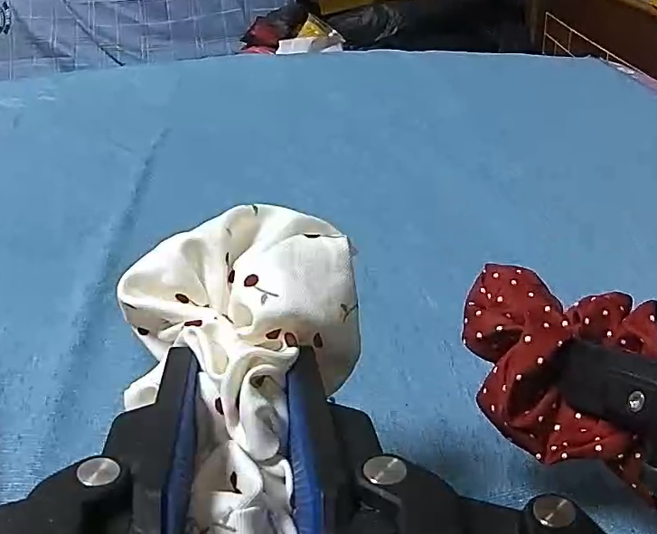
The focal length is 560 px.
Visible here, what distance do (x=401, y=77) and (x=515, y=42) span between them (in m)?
0.989

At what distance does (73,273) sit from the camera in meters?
0.278

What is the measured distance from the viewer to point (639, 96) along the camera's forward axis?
55.3 centimetres

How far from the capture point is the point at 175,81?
0.536 metres

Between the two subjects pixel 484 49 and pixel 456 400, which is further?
pixel 484 49

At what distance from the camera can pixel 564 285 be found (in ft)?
0.925

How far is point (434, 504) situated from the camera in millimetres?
75

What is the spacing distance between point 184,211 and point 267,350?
0.242 metres

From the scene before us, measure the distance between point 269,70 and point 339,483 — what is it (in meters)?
0.544

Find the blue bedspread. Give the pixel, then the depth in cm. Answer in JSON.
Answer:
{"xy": [428, 177], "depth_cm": 37.4}

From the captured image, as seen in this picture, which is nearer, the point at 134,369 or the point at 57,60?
the point at 134,369

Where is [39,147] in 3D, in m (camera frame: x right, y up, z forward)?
(-0.236, 0.097, 0.406)

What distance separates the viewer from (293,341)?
0.114 m

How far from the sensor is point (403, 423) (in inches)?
8.35

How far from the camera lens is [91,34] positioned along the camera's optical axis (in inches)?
56.29

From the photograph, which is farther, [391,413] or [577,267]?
[577,267]

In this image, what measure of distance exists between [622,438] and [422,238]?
0.637 feet

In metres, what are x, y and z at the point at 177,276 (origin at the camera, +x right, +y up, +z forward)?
(-0.035, -0.003, 0.126)
